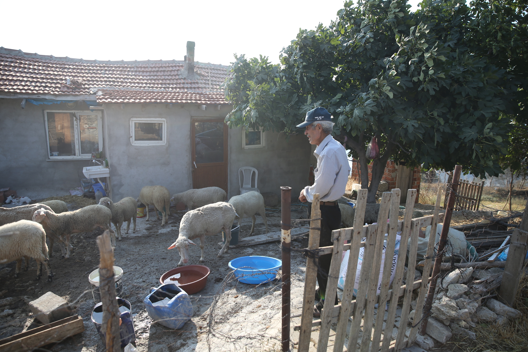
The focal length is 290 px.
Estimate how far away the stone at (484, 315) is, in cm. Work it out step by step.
Edge pixels: (475, 314), (496, 314)
Physical size ≈ 25.6 cm
Apparent size = 496 - 475 = 21 px
Depth = focal length × physical size / apparent size = 290 × 25.6 / 21 = 353.5 cm
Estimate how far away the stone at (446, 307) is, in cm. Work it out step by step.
Edge pixels: (431, 308), (458, 308)
Physical size ≈ 33.0 cm
Apparent size = 458 - 431 = 27 px
Depth = focal length × physical size / apparent size = 290 × 33.0 / 27 = 354.4 cm
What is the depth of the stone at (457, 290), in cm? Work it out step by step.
Edge pixels: (448, 289), (468, 289)
Physical size ≈ 26.4 cm
Apparent size = 468 - 448 = 20 px
Depth = focal length × physical size / apparent size = 290 × 26.4 / 20 = 382.8 cm
